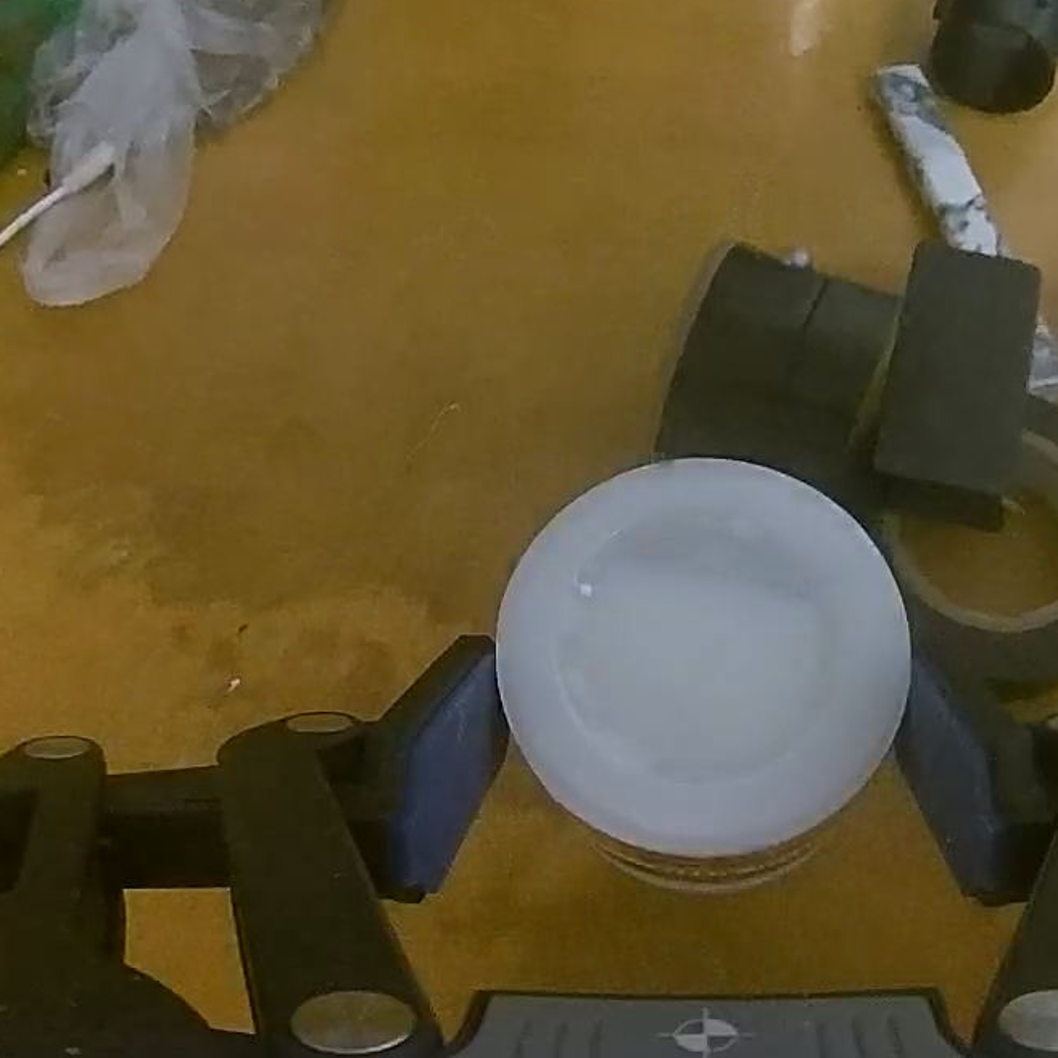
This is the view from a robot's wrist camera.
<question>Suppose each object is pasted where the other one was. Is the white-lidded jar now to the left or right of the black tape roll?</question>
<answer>Right</answer>
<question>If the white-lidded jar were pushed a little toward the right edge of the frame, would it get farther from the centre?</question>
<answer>Yes</answer>
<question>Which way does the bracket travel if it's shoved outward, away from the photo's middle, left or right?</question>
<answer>Right</answer>
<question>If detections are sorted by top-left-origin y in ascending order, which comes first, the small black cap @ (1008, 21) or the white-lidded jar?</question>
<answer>The small black cap</answer>
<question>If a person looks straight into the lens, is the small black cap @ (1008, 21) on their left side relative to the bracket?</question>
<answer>Yes</answer>
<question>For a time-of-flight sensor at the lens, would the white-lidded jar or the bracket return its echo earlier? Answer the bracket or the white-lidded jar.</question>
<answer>The white-lidded jar</answer>
